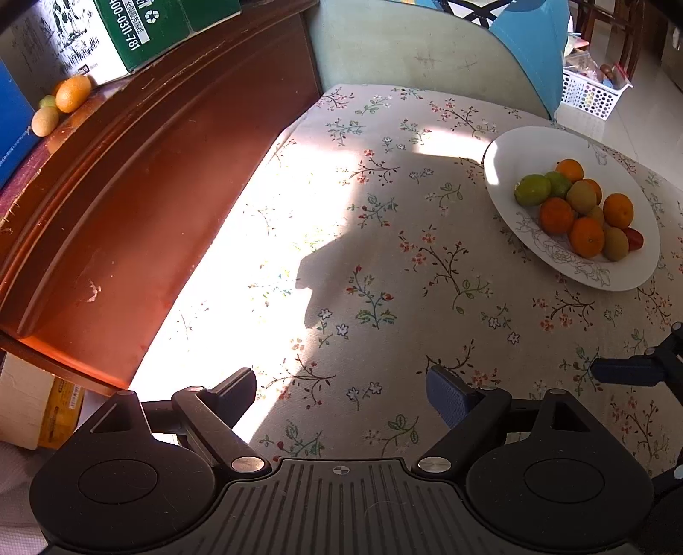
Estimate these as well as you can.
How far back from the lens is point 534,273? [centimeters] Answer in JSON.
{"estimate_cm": 22.1}
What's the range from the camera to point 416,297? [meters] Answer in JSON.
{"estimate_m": 0.229}
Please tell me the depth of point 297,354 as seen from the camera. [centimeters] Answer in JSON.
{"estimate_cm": 22.2}
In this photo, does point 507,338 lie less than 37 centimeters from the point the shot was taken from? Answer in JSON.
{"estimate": true}
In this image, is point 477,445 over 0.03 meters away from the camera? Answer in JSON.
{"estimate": true}
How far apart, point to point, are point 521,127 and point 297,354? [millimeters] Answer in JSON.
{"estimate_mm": 343}
